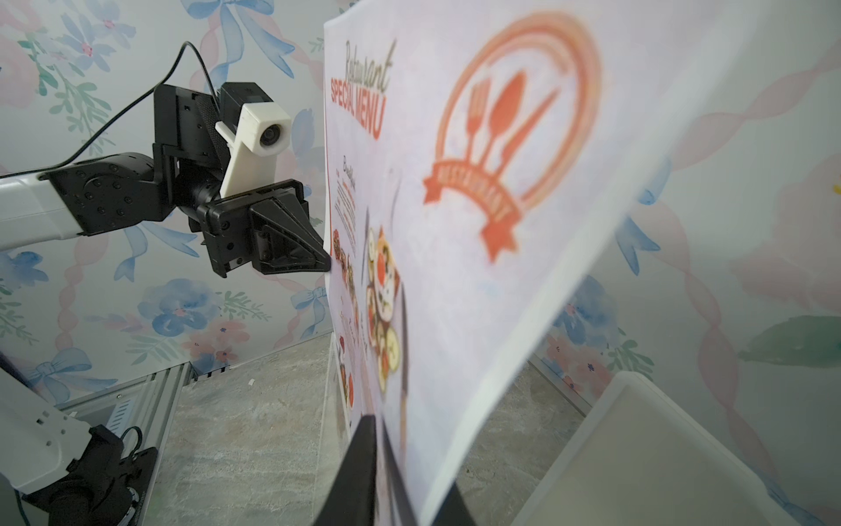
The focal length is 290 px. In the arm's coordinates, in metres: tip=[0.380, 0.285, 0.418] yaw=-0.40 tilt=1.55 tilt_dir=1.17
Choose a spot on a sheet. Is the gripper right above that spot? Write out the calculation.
Sheet: at (500, 228)
Going straight down, the gripper lands at: (404, 431)
Offset right in the picture ~ 0.022 m
Offset up in the picture ~ -0.013 m (measured parallel to the ground, though from here the point appears above the landing spot)
Picture right, in the arm's axes = (cos(yaw), sin(yaw)) = (cos(-0.40), sin(-0.40)) = (0.921, -0.389)
Picture up, in the arm's axes = (-sin(yaw), cos(yaw)) = (0.389, 0.921)
Move = offset right * picture right + offset up * picture up = 0.022 * (0.921, -0.389) + (-0.013) * (0.389, 0.921) = (0.015, -0.021) m
Goal = tip + move = (0.380, 0.285) + (0.015, -0.021) = (0.395, 0.264) m
Length of the move = sqrt(0.015**2 + (-0.021)**2) = 0.026 m
Lined up (within 0.02 m)? 0.026 >= 0.02, so no
